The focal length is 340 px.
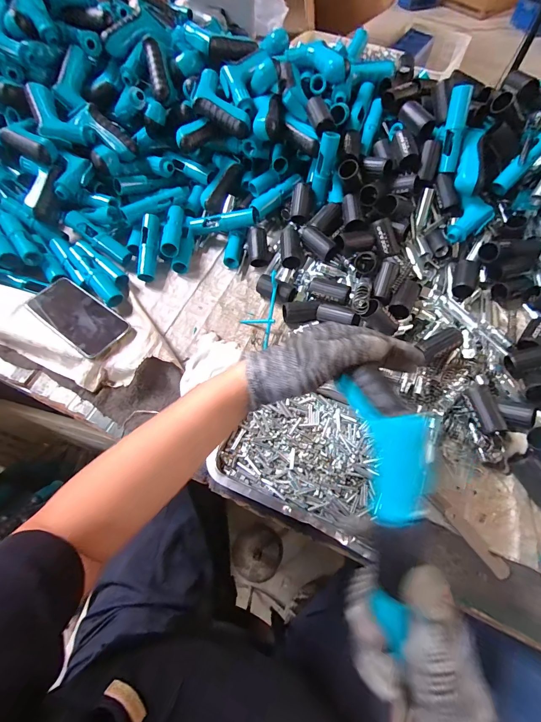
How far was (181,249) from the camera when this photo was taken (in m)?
0.62

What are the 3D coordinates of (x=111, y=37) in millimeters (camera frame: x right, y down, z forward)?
(-293, -595, 618)

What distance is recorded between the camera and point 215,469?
1.377 feet

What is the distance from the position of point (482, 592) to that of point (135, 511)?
0.40 metres

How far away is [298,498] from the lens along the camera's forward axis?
0.42 meters

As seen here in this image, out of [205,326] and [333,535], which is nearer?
[333,535]

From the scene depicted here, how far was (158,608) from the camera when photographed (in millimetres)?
458

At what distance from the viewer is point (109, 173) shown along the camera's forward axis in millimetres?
612

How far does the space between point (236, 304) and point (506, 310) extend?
1.570 feet

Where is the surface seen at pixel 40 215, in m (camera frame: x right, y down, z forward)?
(-0.411, -0.259, 0.600)

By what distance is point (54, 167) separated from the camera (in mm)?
596

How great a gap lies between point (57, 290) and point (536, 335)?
0.75m

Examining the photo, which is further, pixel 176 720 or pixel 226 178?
pixel 226 178

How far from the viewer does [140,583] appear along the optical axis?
47.5 cm

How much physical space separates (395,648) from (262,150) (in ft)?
2.37

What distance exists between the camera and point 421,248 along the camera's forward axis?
605mm

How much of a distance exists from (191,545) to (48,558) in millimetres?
314

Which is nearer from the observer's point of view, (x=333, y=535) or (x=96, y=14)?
(x=333, y=535)

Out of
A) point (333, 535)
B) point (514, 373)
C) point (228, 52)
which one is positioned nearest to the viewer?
point (333, 535)

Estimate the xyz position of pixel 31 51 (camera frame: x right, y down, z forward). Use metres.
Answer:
(-0.435, -0.563, 0.613)

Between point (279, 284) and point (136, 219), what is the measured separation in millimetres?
301

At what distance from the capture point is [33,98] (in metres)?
0.59

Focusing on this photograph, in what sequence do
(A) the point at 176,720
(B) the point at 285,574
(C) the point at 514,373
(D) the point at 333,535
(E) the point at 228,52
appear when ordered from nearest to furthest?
1. (A) the point at 176,720
2. (D) the point at 333,535
3. (C) the point at 514,373
4. (E) the point at 228,52
5. (B) the point at 285,574
